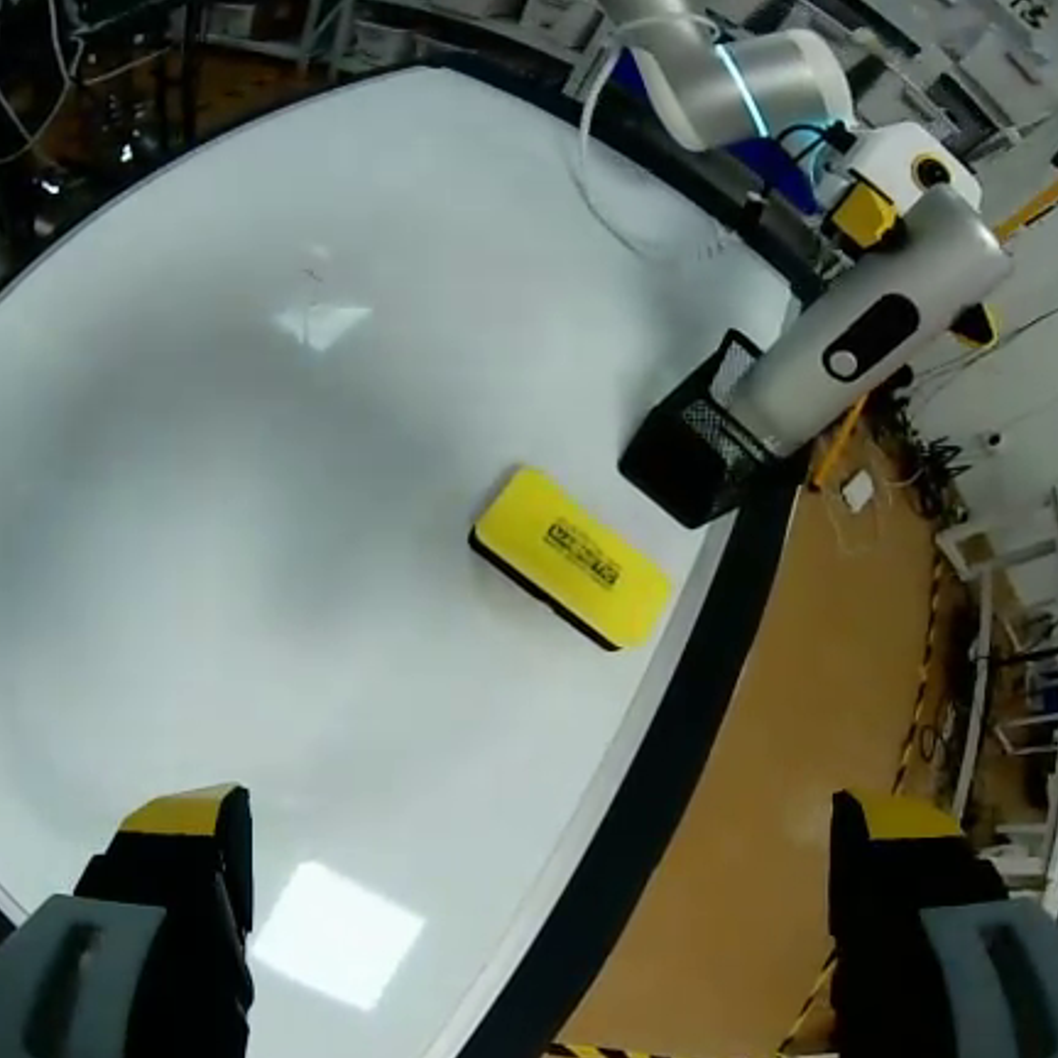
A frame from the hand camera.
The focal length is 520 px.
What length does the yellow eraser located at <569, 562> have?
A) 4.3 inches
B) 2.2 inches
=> A) 4.3 inches
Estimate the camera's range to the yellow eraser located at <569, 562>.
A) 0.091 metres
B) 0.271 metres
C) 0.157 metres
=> B) 0.271 metres
